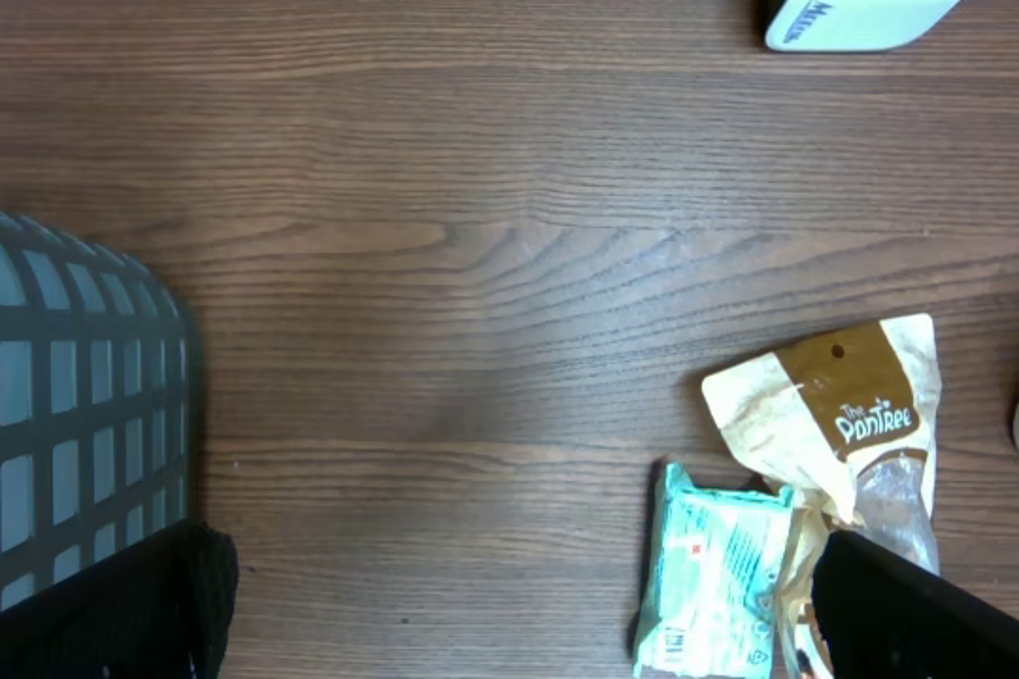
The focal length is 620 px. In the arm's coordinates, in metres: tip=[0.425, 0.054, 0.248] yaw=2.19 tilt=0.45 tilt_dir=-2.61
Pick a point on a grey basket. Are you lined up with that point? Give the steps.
Grey basket: at (55, 342)
Where the gripper would land: (497, 398)
Offset right in the picture: about -0.145 m
Offset up in the picture: about 0.031 m
Picture right, in the arm's axes = (cos(yaw), sin(yaw)) = (cos(2.19), sin(2.19)) = (-0.580, 0.814)
Picture up, in the arm's axes = (-sin(yaw), cos(yaw)) = (-0.814, -0.580)
Move = offset right * picture right + offset up * picture up = -0.145 * (-0.580, 0.814) + 0.031 * (-0.814, -0.580) = (0.059, -0.136) m
Goal = tip + move = (0.425, 0.054) + (0.059, -0.136) = (0.484, -0.082) m
Distance to move = sqrt(0.059^2 + (-0.136)^2) = 0.148 m
Lined up (within 0.02 m)? 0.148 >= 0.02, so no
